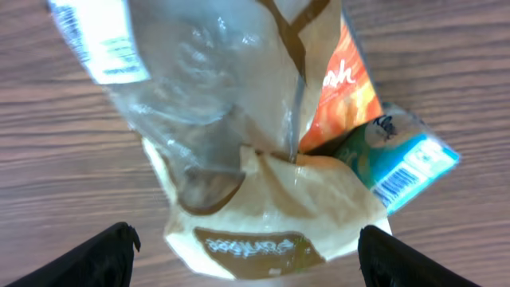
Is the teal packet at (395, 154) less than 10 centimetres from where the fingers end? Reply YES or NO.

YES

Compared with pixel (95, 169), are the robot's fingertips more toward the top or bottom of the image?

bottom

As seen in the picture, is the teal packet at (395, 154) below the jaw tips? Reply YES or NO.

NO

